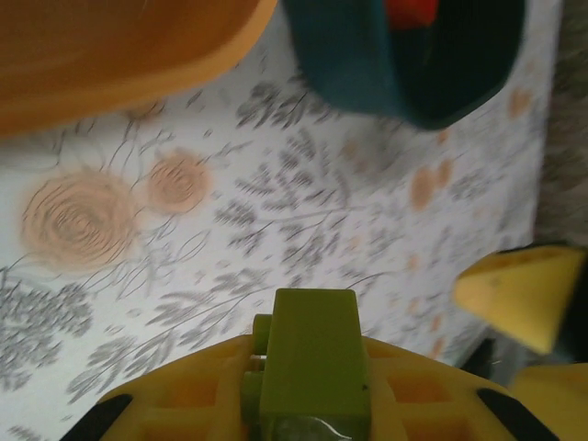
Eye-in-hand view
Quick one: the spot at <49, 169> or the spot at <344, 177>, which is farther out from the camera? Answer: spot at <344, 177>
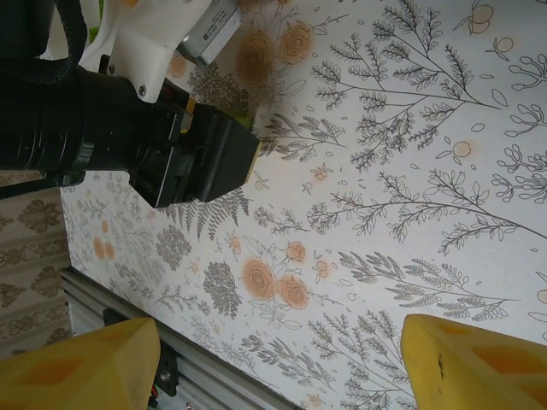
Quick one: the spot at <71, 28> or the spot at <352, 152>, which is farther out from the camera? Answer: spot at <352, 152>
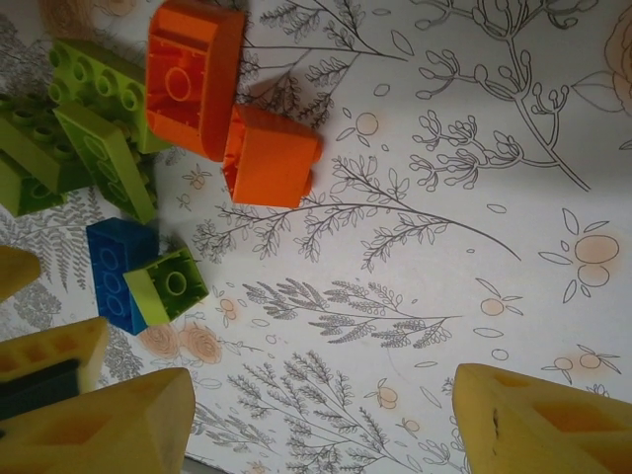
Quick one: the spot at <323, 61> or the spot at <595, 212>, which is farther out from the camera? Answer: spot at <323, 61>
